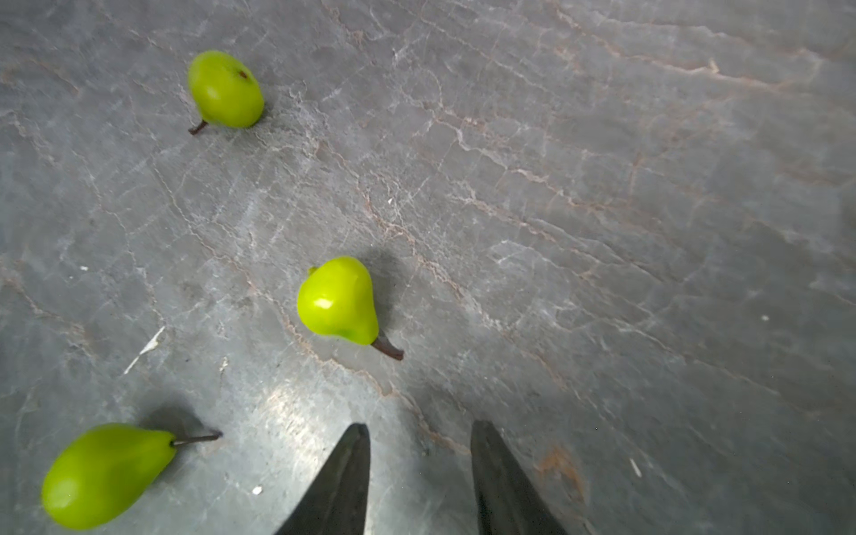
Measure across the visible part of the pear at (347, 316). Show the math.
Actual size ≈ 2.3 cm
Edges: (313, 332), (374, 305)
Apparent size = √((374 − 313)² + (332 − 305)²) = 67 px
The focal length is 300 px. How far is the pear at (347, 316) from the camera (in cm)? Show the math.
Depth = focal length × actual size / apparent size = 300 × 2.3 / 67 = 10.3 cm
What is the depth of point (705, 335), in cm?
11.3
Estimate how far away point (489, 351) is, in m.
0.121
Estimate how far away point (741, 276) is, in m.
0.116
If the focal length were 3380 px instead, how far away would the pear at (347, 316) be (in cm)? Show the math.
Depth = focal length × actual size / apparent size = 3380 × 2.3 / 67 = 116.0 cm
